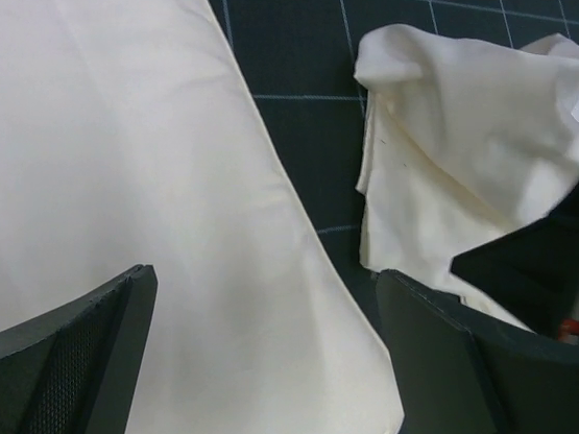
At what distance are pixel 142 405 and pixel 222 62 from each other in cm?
17.6

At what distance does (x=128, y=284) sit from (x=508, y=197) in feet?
0.923

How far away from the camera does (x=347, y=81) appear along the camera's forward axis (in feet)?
1.144

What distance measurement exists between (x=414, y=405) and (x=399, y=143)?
0.852 ft

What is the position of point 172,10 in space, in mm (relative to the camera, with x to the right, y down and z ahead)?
(-61, -108, 214)

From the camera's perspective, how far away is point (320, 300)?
21.8 cm

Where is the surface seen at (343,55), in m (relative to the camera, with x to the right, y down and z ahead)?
(0.046, -0.137, 0.353)

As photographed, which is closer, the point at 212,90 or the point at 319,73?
the point at 212,90

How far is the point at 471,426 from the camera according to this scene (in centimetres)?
8.2

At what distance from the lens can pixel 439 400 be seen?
97 mm

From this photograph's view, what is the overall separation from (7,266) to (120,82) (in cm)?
9.5

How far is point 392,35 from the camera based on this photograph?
1.058 feet

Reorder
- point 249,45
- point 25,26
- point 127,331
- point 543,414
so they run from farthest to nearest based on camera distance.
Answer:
point 249,45
point 25,26
point 127,331
point 543,414

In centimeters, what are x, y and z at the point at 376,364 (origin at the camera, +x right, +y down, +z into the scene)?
(4.8, 8.2, 22.5)

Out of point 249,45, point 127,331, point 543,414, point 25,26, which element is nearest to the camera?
point 543,414

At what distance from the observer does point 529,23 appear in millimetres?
468

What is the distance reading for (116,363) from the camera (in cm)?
10.9

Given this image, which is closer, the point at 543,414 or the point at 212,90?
the point at 543,414

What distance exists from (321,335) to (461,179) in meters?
0.175

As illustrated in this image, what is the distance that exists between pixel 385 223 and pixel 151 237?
0.197 m

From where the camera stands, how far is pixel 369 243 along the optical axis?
31.5 centimetres

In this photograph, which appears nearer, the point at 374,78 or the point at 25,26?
the point at 25,26

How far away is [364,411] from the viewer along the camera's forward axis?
0.691 feet
